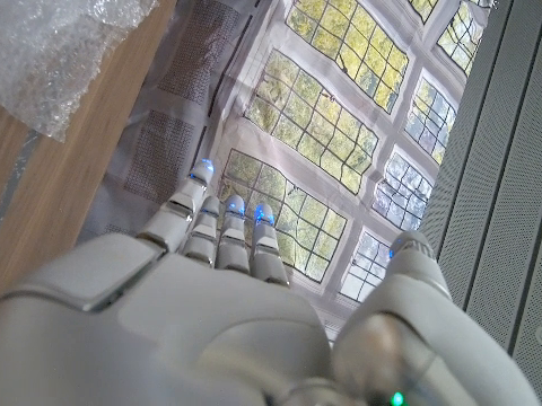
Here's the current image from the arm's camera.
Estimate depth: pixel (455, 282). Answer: It's 123 cm away.
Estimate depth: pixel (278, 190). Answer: It's 53 cm away.
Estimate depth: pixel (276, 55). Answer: It's 55 cm away.
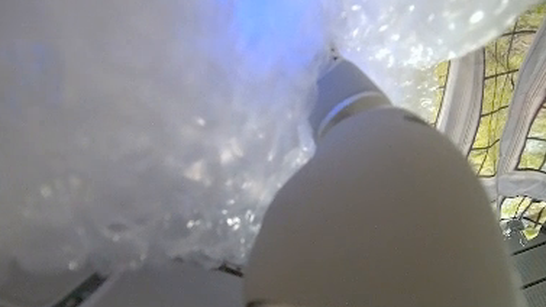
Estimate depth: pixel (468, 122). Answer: It's 71 cm away.
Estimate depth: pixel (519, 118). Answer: It's 79 cm away.
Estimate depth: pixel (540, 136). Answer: It's 83 cm away.
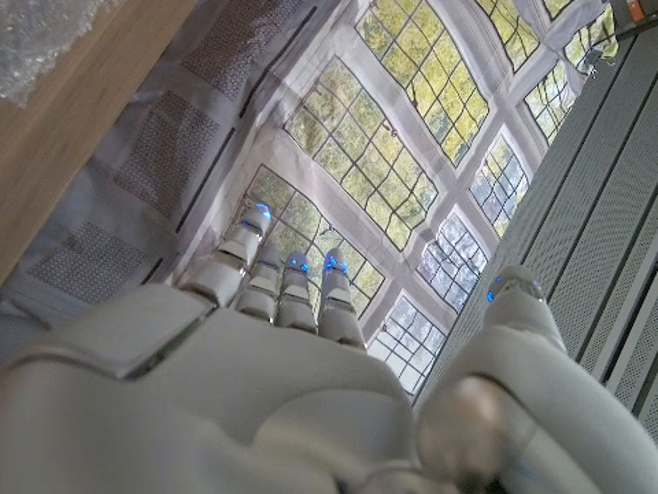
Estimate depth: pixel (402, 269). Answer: It's 68 cm away.
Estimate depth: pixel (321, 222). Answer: It's 55 cm away.
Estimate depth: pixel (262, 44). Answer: It's 51 cm away.
